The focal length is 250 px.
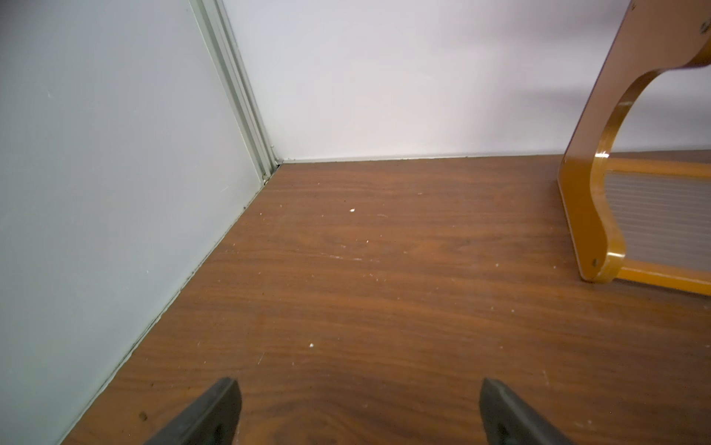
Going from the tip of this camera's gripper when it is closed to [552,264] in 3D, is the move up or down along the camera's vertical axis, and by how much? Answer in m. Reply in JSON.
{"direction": "up", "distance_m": 0.029}

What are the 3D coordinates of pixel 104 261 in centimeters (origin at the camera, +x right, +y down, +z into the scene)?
(-23.6, 1.8, 23.5)

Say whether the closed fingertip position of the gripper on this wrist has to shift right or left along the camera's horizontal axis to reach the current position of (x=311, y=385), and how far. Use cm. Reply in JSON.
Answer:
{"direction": "left", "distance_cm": 3.2}

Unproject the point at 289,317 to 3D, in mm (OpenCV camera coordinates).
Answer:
(-61, 67, 229)

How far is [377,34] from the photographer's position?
0.36 metres

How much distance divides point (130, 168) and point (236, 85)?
0.704ft

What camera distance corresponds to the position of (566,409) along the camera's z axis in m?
0.16

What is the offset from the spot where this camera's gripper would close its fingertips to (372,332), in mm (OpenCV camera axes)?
(14, 22, 113)

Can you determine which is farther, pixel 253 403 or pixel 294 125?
pixel 294 125

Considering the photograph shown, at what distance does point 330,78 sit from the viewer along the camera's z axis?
403 mm

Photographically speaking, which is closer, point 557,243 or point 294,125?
point 557,243

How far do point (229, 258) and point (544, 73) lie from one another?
475 mm

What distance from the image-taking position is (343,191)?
37.8cm

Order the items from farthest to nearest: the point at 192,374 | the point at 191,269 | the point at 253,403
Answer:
the point at 191,269 → the point at 192,374 → the point at 253,403

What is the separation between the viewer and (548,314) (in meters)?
0.20

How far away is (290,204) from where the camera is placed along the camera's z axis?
14.55 inches

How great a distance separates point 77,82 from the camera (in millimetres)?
213

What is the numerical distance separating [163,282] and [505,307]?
0.36 m

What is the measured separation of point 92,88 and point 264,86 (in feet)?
0.80

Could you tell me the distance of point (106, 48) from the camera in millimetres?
232

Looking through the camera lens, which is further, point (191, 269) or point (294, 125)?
point (294, 125)

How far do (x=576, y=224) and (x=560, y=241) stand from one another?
2.1cm

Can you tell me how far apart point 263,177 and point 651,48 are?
48.3cm

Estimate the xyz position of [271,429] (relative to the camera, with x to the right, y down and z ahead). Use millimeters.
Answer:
(-55, 116, 163)

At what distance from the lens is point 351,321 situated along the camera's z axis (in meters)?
0.22

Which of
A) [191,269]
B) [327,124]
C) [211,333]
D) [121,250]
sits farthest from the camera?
[327,124]

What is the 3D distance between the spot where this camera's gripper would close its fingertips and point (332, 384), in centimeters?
10.0
